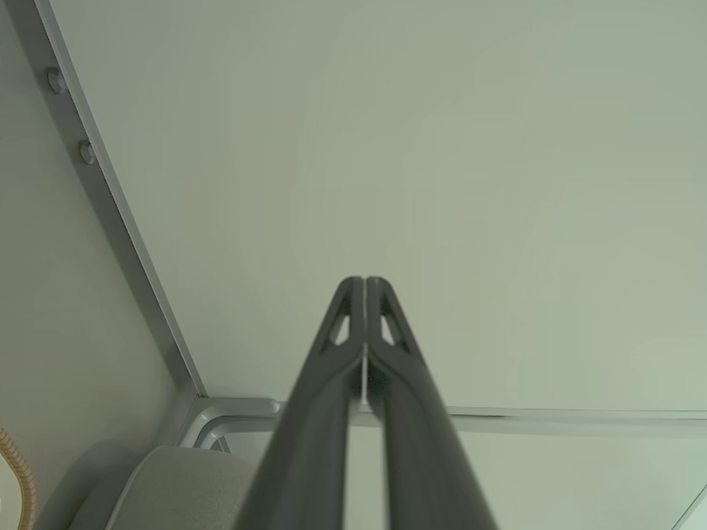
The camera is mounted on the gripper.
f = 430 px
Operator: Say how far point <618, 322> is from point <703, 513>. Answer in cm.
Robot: roughly 72.4cm
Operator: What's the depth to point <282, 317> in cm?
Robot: roughly 77.7cm
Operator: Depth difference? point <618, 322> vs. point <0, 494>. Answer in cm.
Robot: roughly 30.6cm
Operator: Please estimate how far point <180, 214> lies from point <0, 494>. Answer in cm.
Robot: roughly 41.7cm
